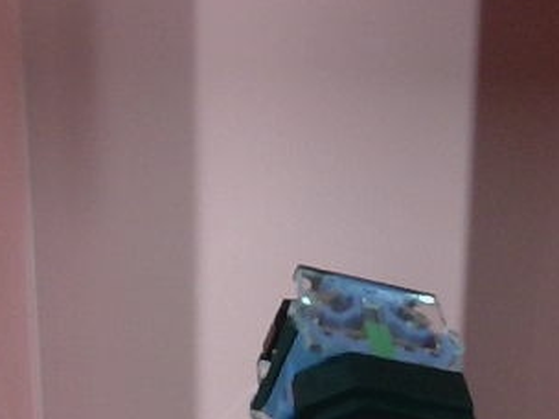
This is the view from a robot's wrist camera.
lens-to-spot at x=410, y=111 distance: 0.31 metres
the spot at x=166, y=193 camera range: 0.31 metres
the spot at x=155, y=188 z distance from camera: 0.31 metres
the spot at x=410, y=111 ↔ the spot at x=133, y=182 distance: 0.10 metres
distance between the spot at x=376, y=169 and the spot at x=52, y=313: 0.13 metres
